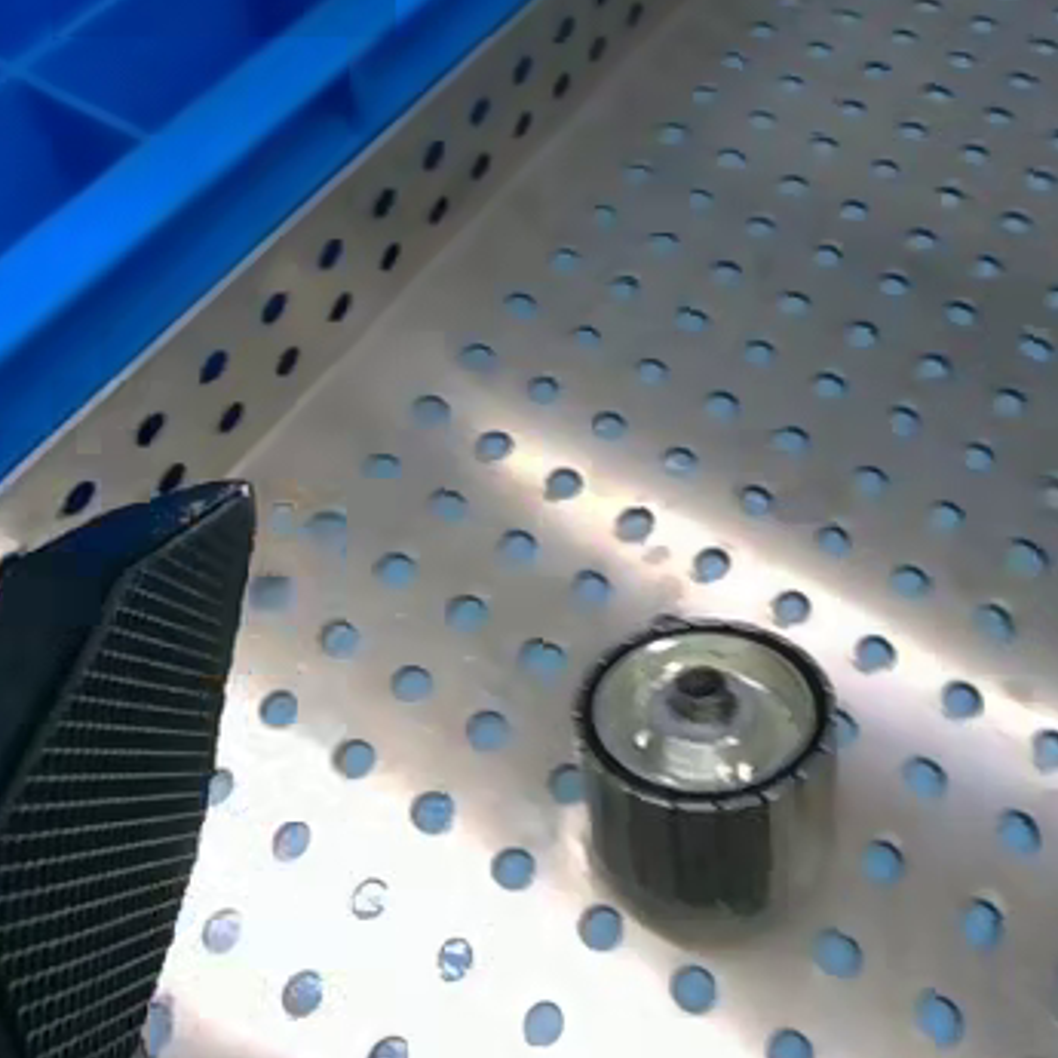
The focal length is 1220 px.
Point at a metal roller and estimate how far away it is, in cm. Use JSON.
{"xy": [709, 716], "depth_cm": 19.0}
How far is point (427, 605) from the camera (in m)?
0.231
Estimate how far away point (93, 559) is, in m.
0.078
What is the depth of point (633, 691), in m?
0.195
